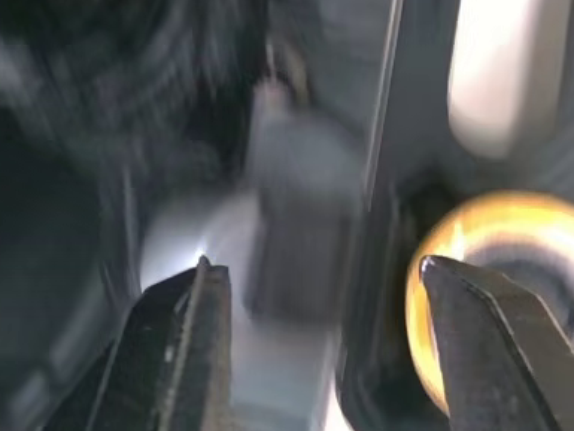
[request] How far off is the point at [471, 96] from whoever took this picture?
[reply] 16 centimeters.
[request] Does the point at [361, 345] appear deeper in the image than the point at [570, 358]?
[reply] Yes.
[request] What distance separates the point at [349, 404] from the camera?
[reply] 14 centimeters.
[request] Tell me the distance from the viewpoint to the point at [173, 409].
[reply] 6 centimeters.
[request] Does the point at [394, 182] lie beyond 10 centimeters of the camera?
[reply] Yes.
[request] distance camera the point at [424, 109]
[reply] 15 centimeters.
